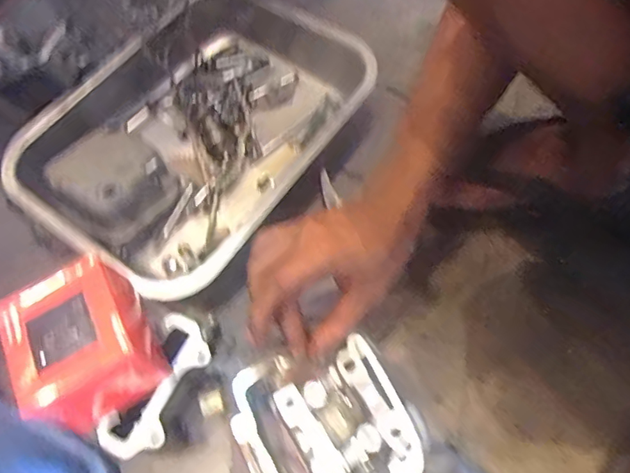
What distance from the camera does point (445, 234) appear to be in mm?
502

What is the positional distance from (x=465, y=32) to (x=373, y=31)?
0.32m

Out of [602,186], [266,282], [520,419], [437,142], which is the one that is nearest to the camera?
[266,282]

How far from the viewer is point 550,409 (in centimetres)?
42.7

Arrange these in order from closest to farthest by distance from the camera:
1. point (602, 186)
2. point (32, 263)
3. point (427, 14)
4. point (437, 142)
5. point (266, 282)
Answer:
point (266, 282), point (437, 142), point (602, 186), point (32, 263), point (427, 14)

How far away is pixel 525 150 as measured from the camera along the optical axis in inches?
18.84

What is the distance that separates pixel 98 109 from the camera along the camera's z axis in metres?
0.55

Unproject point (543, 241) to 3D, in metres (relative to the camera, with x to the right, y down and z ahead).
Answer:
(0.214, 0.004, 0.484)

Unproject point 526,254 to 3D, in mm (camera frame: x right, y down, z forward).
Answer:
(201, 16, 491)

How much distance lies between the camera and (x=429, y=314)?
47.9cm

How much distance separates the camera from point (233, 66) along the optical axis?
24.29 inches

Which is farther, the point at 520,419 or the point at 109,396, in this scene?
the point at 520,419

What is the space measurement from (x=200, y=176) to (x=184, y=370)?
10.19 inches

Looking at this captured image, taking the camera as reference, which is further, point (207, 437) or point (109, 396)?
point (207, 437)

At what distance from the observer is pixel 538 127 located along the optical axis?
1.563ft

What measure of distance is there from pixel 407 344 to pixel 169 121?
0.38 meters

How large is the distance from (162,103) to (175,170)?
0.10m

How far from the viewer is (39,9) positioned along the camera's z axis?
0.51 meters

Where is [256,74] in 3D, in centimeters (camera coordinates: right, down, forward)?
(-7.1, -19.8, 60.8)

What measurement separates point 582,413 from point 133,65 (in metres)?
0.56

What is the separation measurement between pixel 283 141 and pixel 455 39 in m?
0.24

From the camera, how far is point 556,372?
44.6 cm

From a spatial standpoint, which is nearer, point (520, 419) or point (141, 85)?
point (520, 419)
